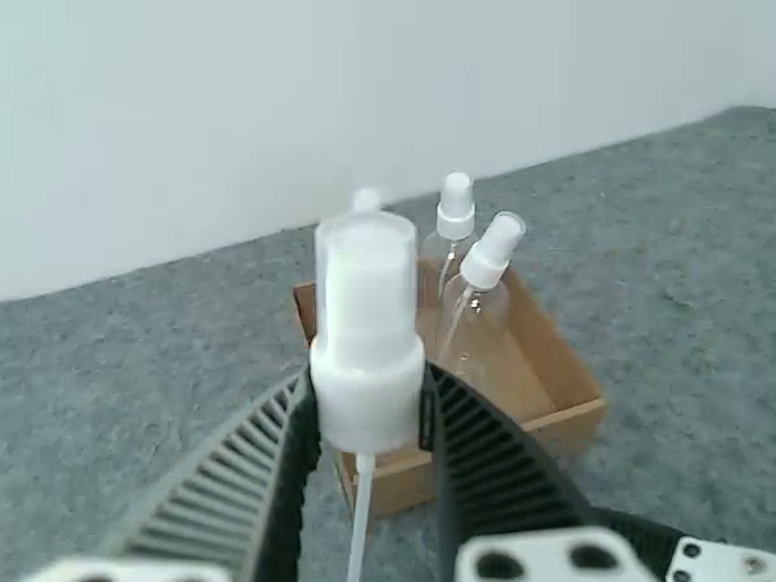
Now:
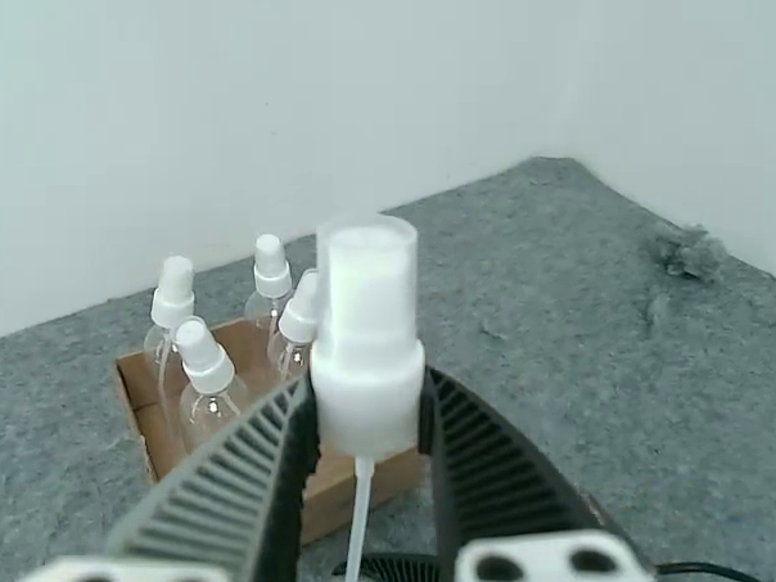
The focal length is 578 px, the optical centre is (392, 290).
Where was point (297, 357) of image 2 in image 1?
[474, 303]
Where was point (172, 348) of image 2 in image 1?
hidden
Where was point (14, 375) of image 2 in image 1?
[201, 293]
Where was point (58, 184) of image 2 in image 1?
[249, 113]
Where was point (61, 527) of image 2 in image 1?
hidden
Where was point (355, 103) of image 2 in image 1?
[543, 35]
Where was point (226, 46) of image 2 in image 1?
out of view
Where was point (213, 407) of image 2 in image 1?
hidden
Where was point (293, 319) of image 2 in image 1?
[477, 262]
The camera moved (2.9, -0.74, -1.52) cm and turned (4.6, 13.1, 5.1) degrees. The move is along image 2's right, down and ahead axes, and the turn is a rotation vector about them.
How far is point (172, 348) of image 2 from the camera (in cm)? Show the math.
Same point in image 1: hidden, so can't triangulate
Depth ~ 36.0 cm
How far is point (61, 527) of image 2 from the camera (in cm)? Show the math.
Same point in image 1: hidden, so can't triangulate
Depth ~ 35.6 cm
